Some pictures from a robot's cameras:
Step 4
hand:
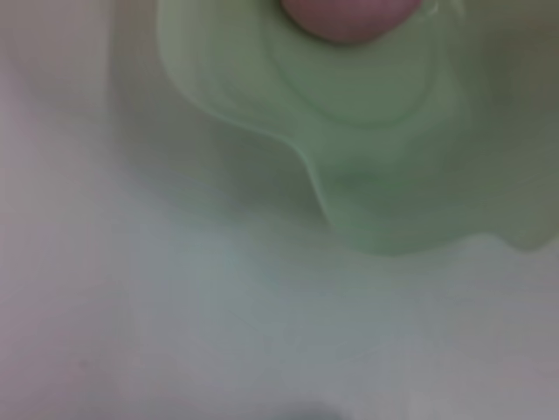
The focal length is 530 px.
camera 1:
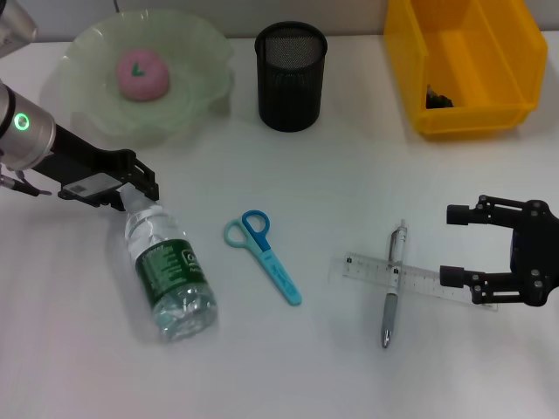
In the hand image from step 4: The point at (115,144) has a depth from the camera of 191 mm.
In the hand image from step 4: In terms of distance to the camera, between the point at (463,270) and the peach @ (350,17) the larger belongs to the point at (463,270).
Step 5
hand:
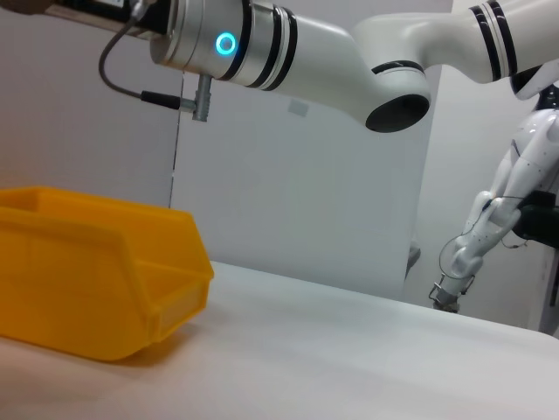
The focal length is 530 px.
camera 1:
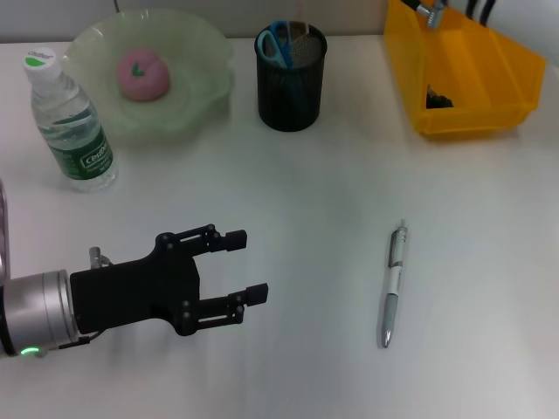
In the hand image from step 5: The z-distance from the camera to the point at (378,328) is 637 mm.
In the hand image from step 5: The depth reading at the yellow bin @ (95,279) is 435 mm.
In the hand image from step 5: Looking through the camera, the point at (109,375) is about 434 mm away.
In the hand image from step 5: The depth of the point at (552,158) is 1788 mm.
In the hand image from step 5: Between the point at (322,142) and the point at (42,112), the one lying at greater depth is the point at (322,142).
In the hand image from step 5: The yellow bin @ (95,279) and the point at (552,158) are 1742 mm apart.
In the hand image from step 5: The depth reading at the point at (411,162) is 793 mm.
